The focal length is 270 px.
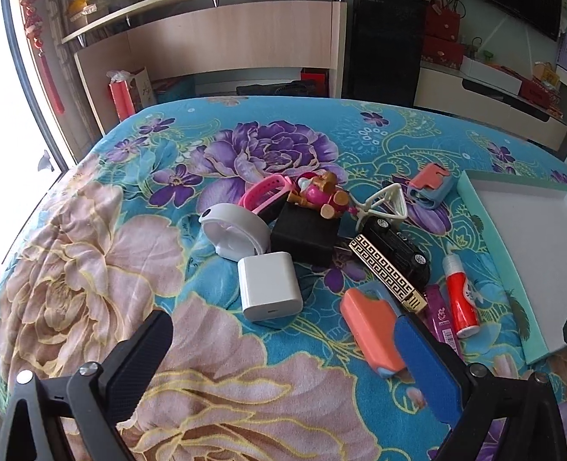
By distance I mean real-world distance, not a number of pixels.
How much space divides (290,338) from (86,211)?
27.5 cm

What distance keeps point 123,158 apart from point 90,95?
3.709ft

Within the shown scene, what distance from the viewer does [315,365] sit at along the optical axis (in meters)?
0.16

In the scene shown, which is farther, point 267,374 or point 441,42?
point 441,42

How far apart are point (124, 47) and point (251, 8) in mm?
777

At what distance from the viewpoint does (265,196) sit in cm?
27.8

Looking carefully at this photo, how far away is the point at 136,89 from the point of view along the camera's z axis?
1050 mm

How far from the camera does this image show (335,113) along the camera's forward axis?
15.49 inches

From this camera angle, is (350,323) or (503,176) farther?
(503,176)

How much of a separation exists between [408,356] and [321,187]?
0.461 ft

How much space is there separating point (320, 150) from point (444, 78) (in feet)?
4.06

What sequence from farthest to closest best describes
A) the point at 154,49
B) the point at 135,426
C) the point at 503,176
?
the point at 154,49 → the point at 503,176 → the point at 135,426

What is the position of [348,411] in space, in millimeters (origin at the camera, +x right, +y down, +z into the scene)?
(43, 119, 143)

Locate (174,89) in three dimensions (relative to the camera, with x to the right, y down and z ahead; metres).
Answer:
(-0.638, -0.828, 1.315)

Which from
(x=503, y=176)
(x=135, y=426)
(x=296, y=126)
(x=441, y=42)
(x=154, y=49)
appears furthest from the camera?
(x=154, y=49)

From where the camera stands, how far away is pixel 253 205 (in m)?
0.27

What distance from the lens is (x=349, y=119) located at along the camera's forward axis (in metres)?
0.38

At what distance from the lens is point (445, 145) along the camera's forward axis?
34.3cm

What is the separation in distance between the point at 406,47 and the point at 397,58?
0.265ft

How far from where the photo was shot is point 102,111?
1.07 m

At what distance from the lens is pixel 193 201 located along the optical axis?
27.4 cm

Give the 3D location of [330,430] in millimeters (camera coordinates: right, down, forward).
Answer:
(31, 130, 135)

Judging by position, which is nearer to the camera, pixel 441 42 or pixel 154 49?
pixel 441 42
